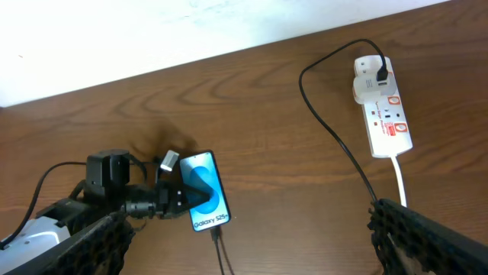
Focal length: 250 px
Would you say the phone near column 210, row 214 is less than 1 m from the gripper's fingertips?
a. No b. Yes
b. Yes
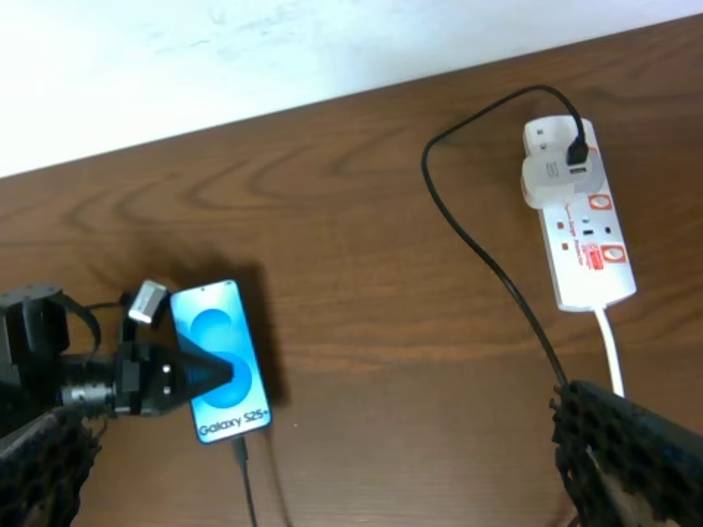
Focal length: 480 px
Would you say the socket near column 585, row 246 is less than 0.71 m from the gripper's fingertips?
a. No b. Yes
b. Yes
